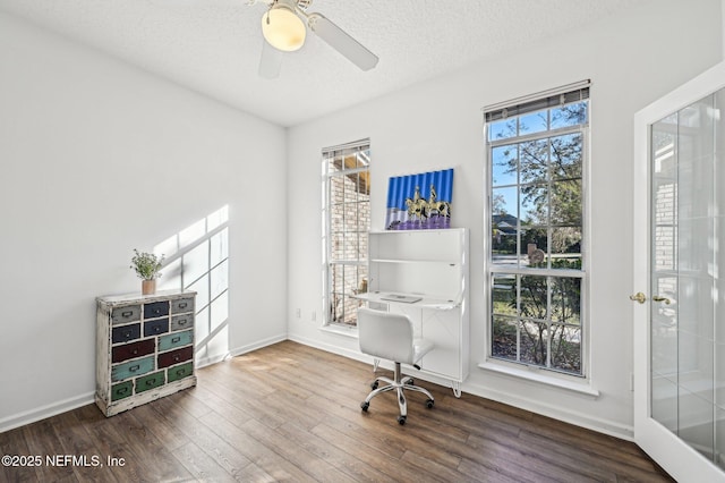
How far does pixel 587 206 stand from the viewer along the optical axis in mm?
2311

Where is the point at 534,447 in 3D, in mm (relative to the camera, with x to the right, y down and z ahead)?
(1141, 1367, 2016)

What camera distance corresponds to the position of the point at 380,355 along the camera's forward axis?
240 cm

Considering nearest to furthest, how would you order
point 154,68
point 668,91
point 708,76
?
1. point 708,76
2. point 668,91
3. point 154,68

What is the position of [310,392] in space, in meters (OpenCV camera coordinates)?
(-0.47, 1.38, 2.76)

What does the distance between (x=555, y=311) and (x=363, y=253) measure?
2049 millimetres

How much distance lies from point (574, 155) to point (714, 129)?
81cm

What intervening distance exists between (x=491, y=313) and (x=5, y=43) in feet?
14.1

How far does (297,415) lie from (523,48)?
3.51 metres

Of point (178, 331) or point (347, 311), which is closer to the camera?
point (178, 331)

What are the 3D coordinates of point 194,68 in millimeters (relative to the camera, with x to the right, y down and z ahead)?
(-1582, -1624, 2852)

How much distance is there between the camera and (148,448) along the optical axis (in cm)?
199

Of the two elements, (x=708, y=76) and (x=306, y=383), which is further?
(x=306, y=383)

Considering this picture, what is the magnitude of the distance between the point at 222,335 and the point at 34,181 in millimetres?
2150

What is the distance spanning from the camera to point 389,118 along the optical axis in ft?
10.9

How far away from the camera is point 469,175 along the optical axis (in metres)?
2.78

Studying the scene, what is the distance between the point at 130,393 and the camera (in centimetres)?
247

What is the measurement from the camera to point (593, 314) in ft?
7.41

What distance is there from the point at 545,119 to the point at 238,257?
348 cm

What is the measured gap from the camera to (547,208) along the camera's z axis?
2.49m

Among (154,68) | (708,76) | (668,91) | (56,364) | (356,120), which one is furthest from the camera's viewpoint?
(356,120)

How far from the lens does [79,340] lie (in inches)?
98.7

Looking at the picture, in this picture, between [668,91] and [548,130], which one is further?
[548,130]
